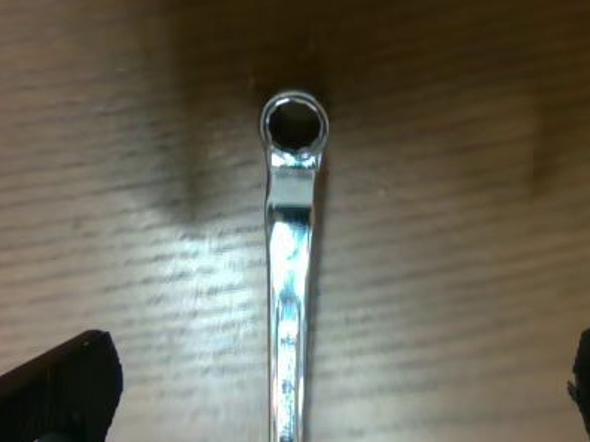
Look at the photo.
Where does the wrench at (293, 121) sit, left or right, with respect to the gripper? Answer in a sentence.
Relative to the end effector, the wrench at (293, 121) falls on the left.
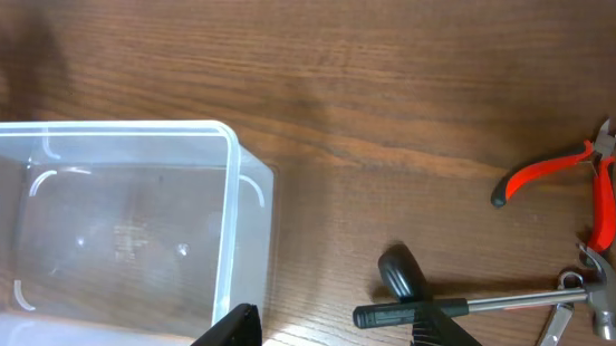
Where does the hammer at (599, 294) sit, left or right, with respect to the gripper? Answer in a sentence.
Relative to the end effector, the hammer at (599, 294) falls on the right.
